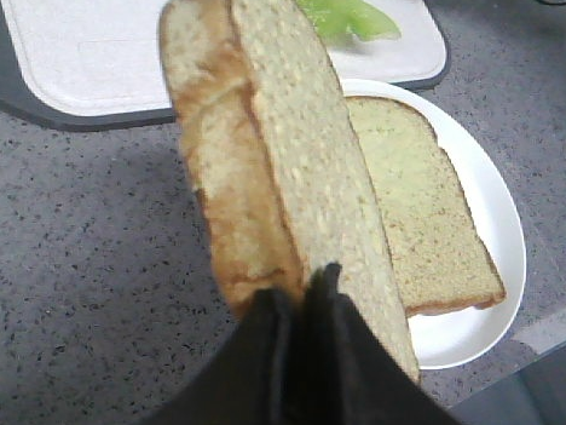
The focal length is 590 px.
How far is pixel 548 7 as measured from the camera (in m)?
0.553

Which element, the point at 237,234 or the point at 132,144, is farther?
the point at 132,144

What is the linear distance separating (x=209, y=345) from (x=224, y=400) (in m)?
0.224

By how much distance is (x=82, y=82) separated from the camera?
319mm

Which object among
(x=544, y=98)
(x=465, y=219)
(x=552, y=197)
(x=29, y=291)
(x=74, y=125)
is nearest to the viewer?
(x=29, y=291)

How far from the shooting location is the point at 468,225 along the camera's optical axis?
36.2 centimetres

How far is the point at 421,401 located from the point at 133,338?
8.81 inches

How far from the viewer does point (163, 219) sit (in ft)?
1.023

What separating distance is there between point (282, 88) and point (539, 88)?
428 mm

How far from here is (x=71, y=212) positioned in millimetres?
294

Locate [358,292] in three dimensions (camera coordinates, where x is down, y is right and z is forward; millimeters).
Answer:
(19, 18, 142)

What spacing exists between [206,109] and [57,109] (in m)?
0.218

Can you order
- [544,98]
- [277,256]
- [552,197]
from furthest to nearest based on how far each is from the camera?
[544,98] → [552,197] → [277,256]

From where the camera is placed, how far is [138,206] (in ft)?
1.015

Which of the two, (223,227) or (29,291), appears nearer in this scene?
(223,227)

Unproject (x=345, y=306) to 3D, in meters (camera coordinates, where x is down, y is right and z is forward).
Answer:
(0.017, 0.011, 0.107)

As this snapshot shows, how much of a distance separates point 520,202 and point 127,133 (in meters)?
0.276

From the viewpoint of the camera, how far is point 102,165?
1.020 ft

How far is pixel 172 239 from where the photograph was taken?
1.014 ft

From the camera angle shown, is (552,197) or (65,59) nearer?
(65,59)

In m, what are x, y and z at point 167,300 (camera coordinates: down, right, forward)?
(0.043, -0.056, 0.294)

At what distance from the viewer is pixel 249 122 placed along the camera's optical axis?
113 millimetres
